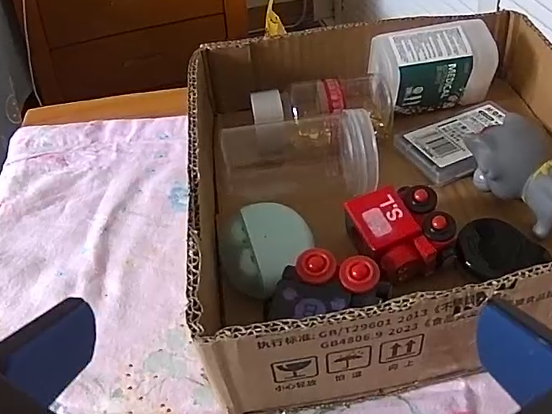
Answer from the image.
How wide does the hand have to open to take the red toy train at (401, 227) (metres)?

0.050 m

Depth estimate for the floral pink sheet at (88, 209), please. Measure in metres.

0.391 m

Camera distance of the red toy train at (401, 227) (metres)?

0.303 m

